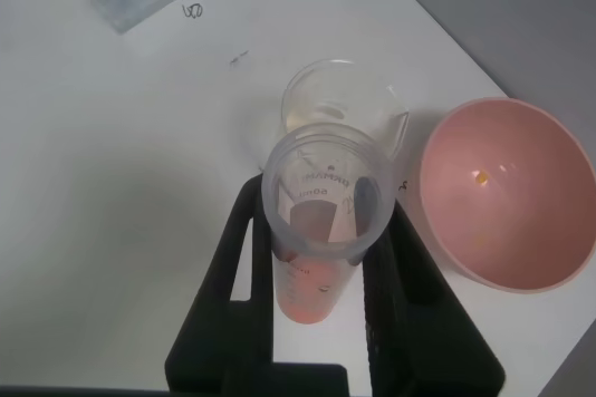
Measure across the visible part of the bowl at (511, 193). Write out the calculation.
Real size ≈ 13.6 cm
Edge pixels: (449, 257), (571, 135)
Apparent size = √((571 - 449)² + (257 - 135)²) = 173 px
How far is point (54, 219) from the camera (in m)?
0.286
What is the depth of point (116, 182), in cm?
29.8
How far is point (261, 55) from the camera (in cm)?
34.0
